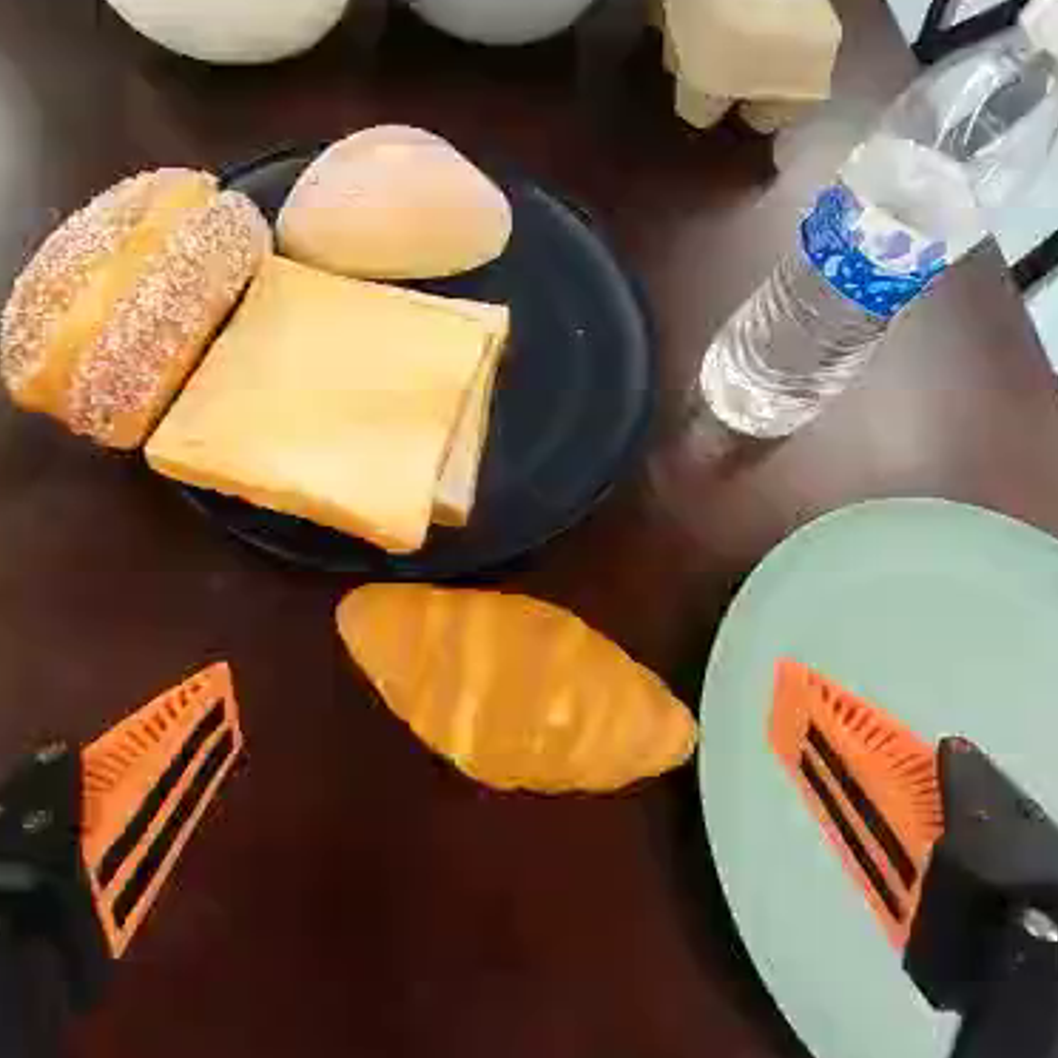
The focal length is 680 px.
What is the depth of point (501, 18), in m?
0.40
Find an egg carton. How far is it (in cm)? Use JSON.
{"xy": [743, 9], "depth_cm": 38.6}
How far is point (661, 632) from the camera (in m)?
0.30
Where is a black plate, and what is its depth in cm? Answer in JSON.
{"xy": [564, 453], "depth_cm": 31.8}
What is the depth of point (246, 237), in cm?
28.6
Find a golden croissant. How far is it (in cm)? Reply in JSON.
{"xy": [516, 686], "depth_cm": 23.4}
